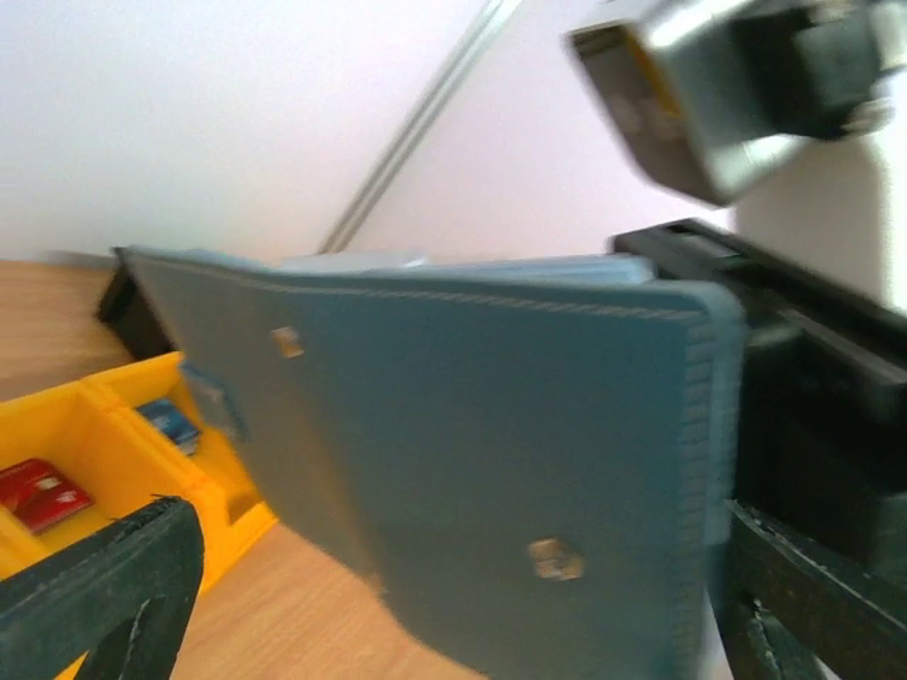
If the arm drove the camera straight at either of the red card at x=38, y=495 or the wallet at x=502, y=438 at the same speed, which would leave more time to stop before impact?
the red card
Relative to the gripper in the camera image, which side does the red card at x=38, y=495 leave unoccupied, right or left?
right
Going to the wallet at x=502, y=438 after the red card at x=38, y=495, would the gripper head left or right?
right
